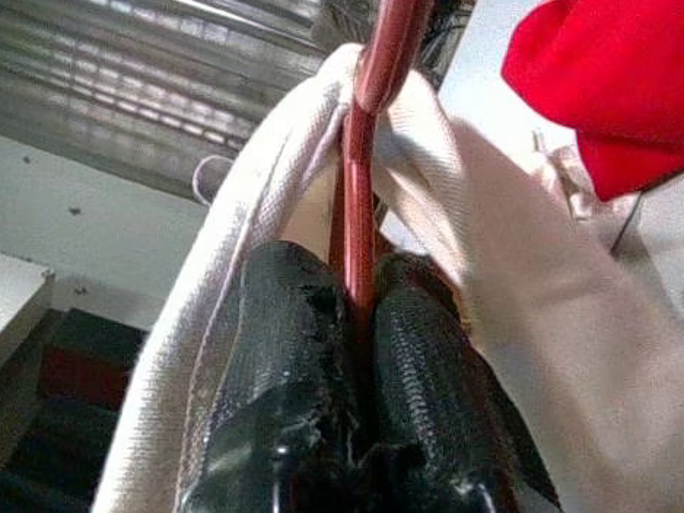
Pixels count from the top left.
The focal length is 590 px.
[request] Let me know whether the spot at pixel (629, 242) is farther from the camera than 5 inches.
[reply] Yep.
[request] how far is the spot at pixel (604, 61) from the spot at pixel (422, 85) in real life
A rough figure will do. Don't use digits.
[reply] Six inches.
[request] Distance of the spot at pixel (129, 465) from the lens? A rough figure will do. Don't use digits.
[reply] Three inches.
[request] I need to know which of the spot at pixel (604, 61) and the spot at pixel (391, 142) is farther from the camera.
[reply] The spot at pixel (604, 61).
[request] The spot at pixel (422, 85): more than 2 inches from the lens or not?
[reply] Yep.
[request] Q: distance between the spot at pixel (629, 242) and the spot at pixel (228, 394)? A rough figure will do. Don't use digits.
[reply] Ten inches.
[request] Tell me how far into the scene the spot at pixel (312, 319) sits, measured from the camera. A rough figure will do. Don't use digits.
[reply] Three inches.
